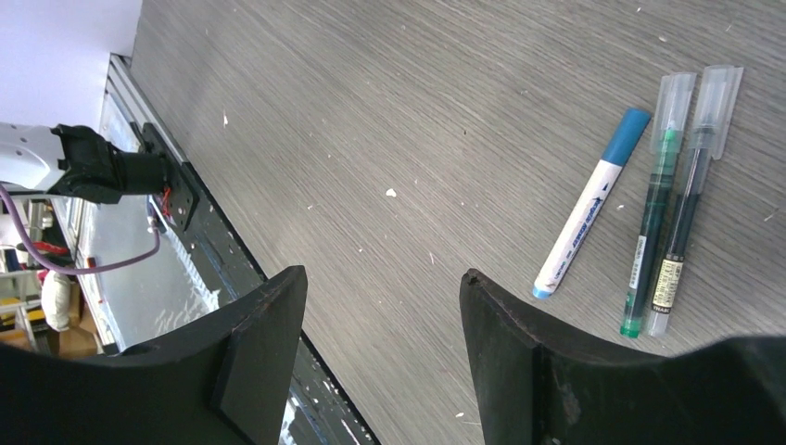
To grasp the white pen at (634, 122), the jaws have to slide right.
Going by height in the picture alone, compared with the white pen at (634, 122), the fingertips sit lower.
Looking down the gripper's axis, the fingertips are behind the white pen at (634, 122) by 10 cm.
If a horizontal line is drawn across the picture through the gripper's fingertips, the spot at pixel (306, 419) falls below it.
